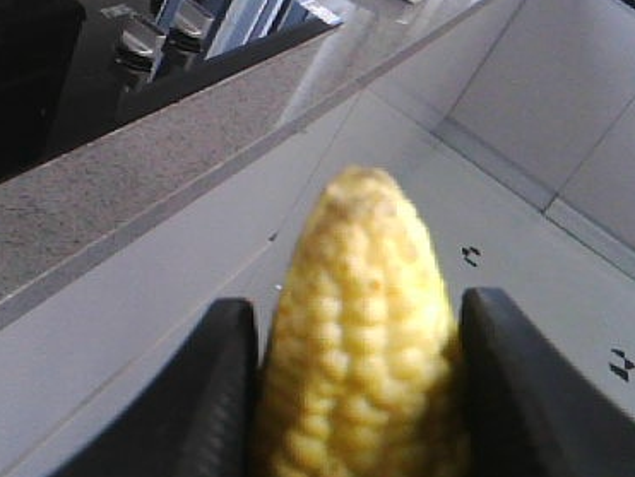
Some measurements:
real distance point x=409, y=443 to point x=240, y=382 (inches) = 1.0
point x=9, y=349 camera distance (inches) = 26.9
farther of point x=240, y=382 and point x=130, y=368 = point x=130, y=368
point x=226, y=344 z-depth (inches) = 4.1
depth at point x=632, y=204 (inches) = 113.0
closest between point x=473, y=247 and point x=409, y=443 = point x=409, y=443
